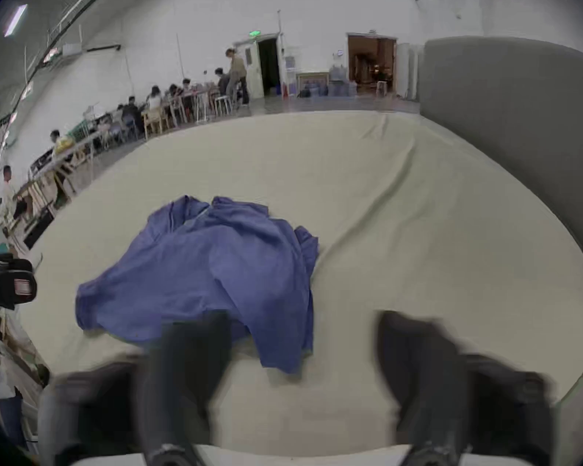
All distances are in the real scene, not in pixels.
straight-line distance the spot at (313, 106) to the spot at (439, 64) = 410 centimetres
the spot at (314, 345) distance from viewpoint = 22 centimetres
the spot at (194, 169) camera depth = 64 centimetres
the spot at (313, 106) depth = 420 centimetres
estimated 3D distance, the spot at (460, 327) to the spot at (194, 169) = 78 centimetres
